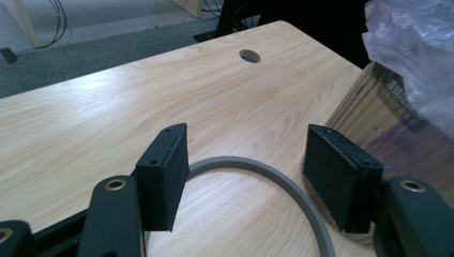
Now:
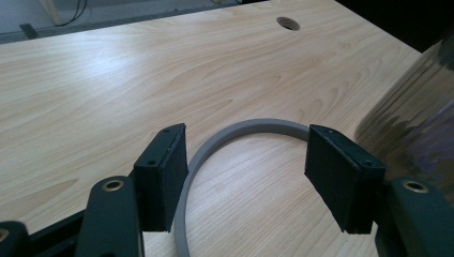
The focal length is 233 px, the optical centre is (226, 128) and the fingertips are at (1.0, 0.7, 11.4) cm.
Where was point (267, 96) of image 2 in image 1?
[224, 133]
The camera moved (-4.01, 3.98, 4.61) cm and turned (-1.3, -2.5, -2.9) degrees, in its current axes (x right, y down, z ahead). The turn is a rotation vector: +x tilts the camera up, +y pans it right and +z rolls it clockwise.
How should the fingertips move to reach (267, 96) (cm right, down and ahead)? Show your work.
Same point in image 1: (224, 133)
Lens distortion: small
Without the rotation = (224, 133) rotated by (1.3, 2.5, 2.9) degrees = (234, 128)
Parallax in x = 234 - 267 = -33 px
Pixels from centre = 234 - 226 = 8 px
Depth = (focal length × move right - pixels from centre × move ahead) / parallax = (233 × (-4.01) - 8 × 4.61) / (-33) = (-934.33 - 36.88) / (-33) = -971.21 / (-33) = 29.4 cm
Right of the camera = (x - centre x) × depth / focal length = (267 - 226) × 29.4 / 233 = 5.2 cm
Down from the camera = (y - centre y) × depth / focal length = (96 - 128) × 29.4 / 233 = -4.0 cm
Offset = (right, down, depth) - fingertips = (5.2, -4.0, 29.4) - (1.0, 0.7, 11.4) = (4.2, -4.7, 18.0) cm
Would closing now pinch that exact spot? no
